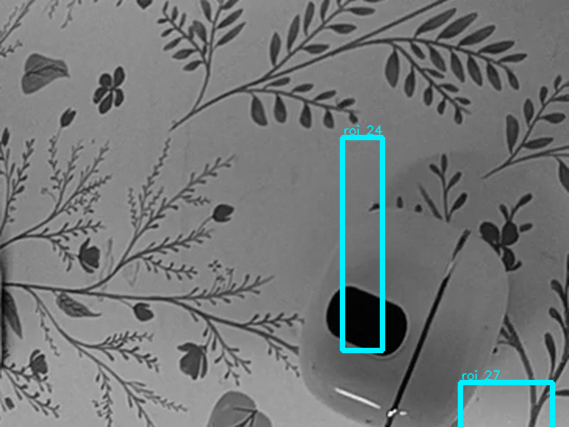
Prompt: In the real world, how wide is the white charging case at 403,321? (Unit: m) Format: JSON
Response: {"answer_m": 0.043}

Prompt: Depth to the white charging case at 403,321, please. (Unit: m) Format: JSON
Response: {"answer_m": 0.114}

